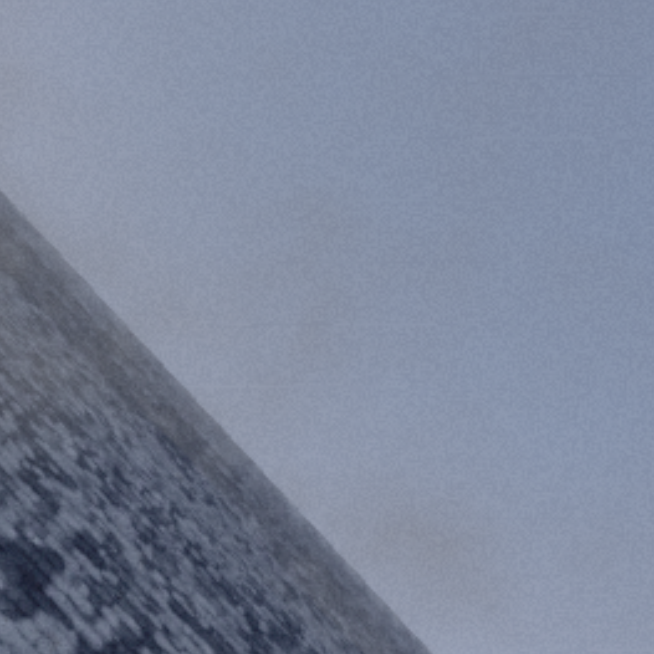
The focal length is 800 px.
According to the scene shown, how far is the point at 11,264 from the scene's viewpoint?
392 inches

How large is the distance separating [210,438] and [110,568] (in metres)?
3.92

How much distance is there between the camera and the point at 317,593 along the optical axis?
10.7 m

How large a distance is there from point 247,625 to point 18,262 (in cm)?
534

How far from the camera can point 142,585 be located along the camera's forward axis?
742cm

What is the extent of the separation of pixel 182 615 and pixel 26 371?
9.81 feet

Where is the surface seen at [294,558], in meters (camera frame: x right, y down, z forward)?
(-0.50, 3.01, 10.85)

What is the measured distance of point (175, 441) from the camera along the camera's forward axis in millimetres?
10333

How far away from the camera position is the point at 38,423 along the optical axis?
7.83 m

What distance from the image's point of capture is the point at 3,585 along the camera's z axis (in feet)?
19.3

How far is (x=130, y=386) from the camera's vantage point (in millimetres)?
10360

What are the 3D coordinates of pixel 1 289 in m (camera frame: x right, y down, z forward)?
(-3.97, -0.46, 9.22)

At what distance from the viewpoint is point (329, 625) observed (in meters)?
10.3

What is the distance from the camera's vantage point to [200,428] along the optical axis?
1099cm

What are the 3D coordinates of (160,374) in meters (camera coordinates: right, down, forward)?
(-2.38, 0.63, 11.00)

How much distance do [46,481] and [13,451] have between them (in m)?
0.41

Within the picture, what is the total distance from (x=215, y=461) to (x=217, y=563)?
208 cm
